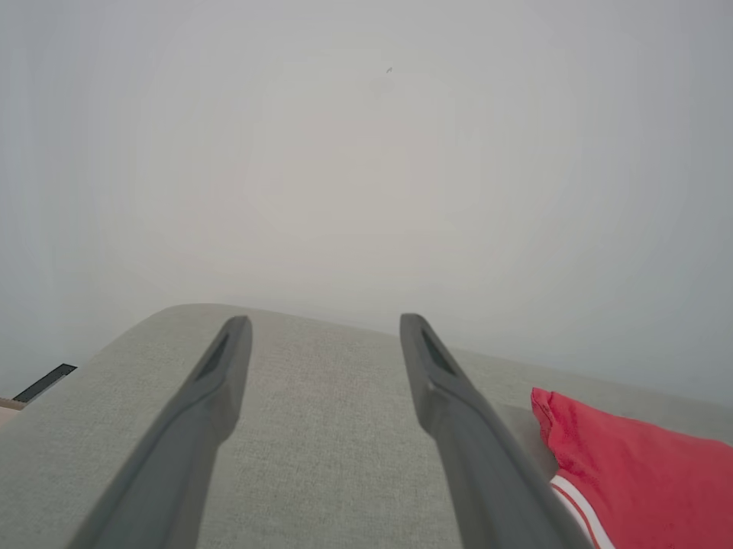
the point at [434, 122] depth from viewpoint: 55 centimetres
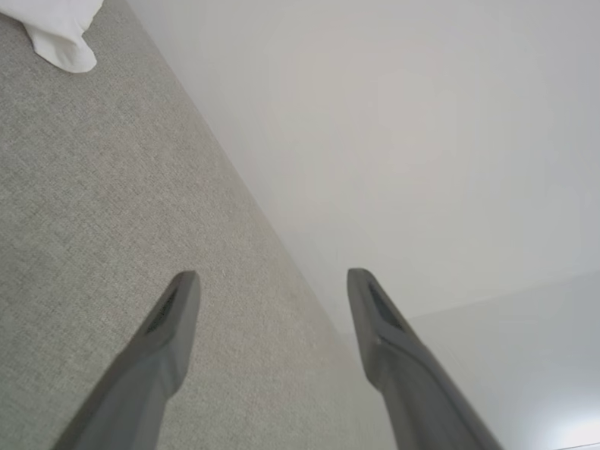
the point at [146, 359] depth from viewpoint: 7 centimetres
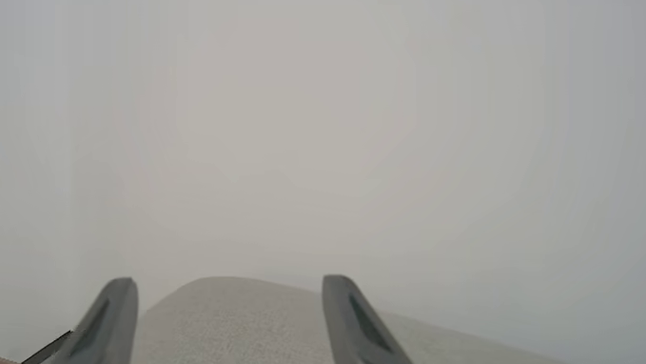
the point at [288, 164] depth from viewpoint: 67 centimetres
